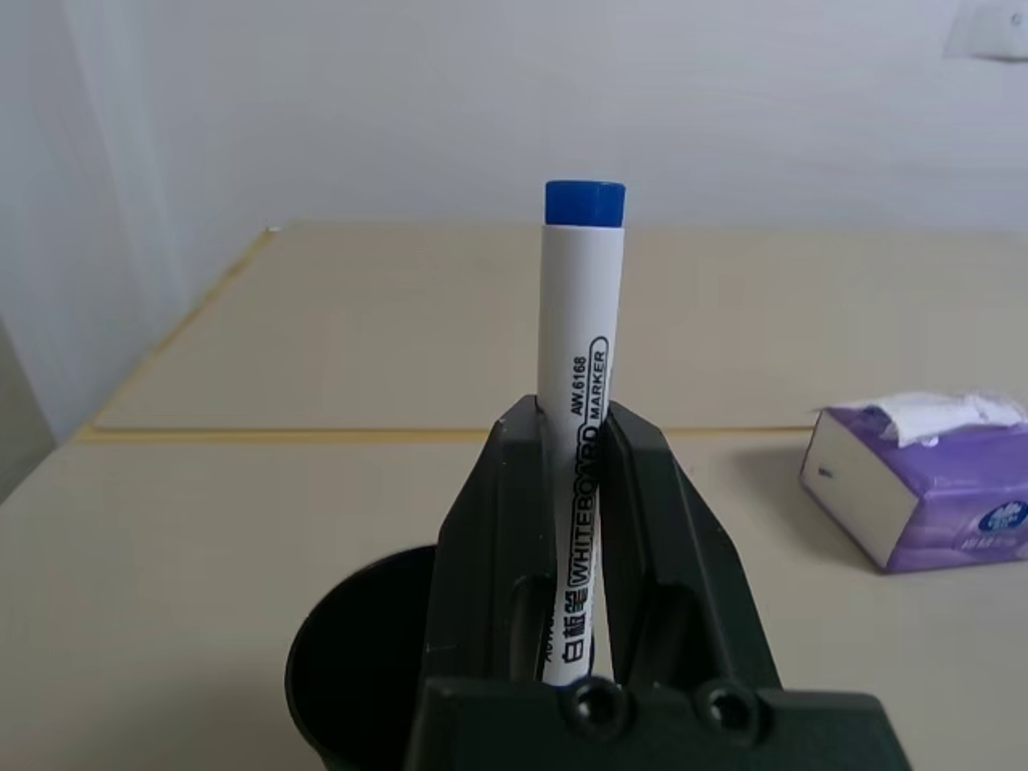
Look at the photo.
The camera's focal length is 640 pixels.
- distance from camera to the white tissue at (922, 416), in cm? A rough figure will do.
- 36 cm
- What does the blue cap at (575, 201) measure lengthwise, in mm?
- 13 mm
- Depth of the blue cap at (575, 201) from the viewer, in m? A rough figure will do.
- 0.10 m
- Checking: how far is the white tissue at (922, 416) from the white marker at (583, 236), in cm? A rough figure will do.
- 34 cm
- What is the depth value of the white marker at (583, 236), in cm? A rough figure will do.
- 11 cm
